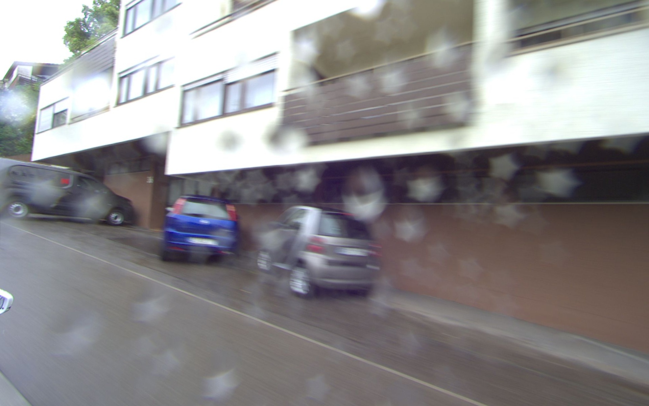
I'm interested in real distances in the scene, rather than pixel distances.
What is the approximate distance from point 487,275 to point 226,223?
5.44 meters

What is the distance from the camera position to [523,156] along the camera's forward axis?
21.4 feet

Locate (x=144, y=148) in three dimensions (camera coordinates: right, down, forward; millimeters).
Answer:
(-7054, -2376, 12935)

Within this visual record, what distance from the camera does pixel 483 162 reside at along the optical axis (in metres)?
6.73

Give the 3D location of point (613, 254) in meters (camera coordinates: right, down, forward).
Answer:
(4.73, 0.67, 5.49)

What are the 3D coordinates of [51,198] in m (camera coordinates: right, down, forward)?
(-9.19, -0.45, 11.16)

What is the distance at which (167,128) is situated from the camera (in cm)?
1034

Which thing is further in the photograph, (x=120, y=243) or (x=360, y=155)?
(x=120, y=243)

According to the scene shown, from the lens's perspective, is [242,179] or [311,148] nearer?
[311,148]

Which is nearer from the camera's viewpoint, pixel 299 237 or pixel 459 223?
pixel 299 237

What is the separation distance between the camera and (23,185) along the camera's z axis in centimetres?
1056

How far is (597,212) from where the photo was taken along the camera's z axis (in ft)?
18.5

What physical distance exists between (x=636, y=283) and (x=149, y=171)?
15.4m

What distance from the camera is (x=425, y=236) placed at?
287 inches

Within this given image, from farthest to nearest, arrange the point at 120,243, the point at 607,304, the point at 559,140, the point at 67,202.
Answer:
the point at 67,202 > the point at 120,243 > the point at 607,304 > the point at 559,140

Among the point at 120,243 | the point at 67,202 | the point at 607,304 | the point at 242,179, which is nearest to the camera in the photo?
the point at 607,304

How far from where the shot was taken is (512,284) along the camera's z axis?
626cm

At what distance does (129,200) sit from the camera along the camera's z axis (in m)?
13.3

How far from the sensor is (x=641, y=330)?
520 cm

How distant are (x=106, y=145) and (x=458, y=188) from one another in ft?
42.0

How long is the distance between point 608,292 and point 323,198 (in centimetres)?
604

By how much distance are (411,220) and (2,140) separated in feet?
78.5

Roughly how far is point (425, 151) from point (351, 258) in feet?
7.06
